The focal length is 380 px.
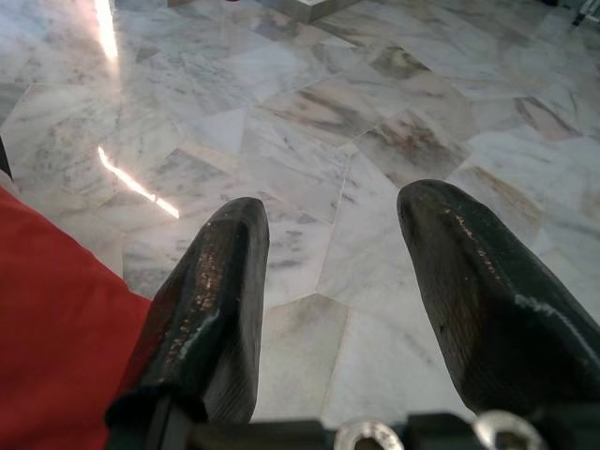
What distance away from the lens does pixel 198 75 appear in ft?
4.46

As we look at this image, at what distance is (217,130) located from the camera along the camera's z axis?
1.18 metres

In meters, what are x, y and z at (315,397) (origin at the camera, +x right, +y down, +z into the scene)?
(0.030, 0.334, 0.719)

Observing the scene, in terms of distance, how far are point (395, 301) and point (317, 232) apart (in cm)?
25.9

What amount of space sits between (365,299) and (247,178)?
1.517 feet

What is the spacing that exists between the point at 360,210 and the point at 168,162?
55.2 cm

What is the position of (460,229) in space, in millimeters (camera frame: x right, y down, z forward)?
(29, 1, 69)

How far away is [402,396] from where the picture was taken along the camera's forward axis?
0.75 metres

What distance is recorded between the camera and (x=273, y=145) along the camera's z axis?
3.873 ft

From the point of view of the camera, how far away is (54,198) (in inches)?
35.46

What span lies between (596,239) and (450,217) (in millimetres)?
1453

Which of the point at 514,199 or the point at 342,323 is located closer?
the point at 342,323

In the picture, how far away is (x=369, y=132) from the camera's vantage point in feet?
4.37

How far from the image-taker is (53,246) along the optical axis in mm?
518

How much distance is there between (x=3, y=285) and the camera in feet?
1.46

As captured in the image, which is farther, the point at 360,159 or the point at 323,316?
the point at 360,159

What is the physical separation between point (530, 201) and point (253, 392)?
142.6 cm

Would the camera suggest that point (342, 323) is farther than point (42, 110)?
No

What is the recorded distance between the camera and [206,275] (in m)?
0.06

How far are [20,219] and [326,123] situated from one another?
1.01 meters

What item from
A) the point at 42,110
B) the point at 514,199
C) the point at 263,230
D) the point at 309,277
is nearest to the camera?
the point at 263,230

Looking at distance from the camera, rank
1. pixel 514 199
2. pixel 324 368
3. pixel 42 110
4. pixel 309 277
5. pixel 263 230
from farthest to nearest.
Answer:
pixel 514 199 → pixel 42 110 → pixel 309 277 → pixel 324 368 → pixel 263 230

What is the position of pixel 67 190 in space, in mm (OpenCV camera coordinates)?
(-568, -77, 921)
